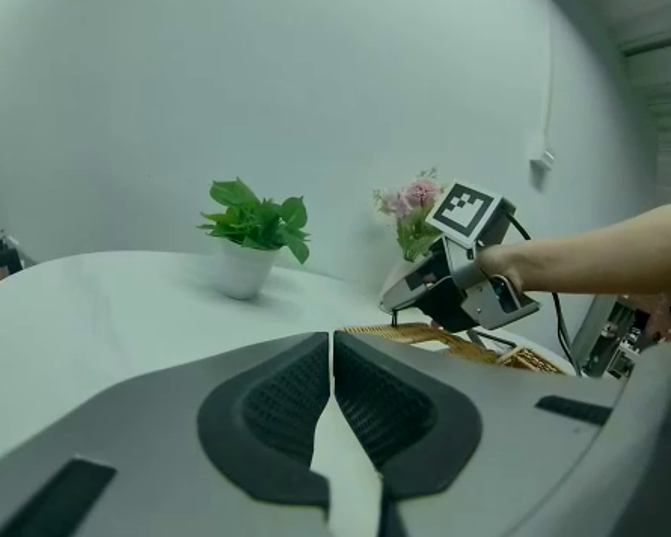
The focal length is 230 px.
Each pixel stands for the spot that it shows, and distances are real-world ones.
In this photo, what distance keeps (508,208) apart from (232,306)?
0.410 metres

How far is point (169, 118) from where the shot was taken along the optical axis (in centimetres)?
41.2

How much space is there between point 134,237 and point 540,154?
4.266 ft

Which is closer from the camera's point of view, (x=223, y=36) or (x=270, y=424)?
(x=270, y=424)

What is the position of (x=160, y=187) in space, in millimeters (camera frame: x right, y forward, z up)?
(-447, 468, 187)

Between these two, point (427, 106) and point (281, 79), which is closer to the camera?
point (281, 79)

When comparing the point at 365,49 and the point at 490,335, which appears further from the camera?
the point at 490,335

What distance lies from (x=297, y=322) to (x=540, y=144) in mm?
954

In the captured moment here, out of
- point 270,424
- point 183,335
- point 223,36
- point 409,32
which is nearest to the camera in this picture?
point 270,424

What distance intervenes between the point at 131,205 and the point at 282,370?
67.8 centimetres

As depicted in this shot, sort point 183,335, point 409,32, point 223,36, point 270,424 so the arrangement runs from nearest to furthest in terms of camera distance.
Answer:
point 270,424 < point 183,335 < point 223,36 < point 409,32

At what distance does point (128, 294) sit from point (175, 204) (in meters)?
0.319

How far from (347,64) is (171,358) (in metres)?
0.680

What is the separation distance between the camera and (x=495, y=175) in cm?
59.6

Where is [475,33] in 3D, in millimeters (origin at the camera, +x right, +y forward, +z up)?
(464, 420, 720)

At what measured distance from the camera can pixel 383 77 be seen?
1.484 ft

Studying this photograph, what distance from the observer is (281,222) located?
367mm

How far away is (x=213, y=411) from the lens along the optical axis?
0.053 m

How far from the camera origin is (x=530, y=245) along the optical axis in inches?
8.52

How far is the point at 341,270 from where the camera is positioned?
0.617m

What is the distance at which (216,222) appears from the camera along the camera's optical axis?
0.304 meters

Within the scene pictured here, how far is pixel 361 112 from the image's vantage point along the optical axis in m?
0.479

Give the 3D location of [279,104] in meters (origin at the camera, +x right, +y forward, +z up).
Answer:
(-0.135, 0.446, 0.385)
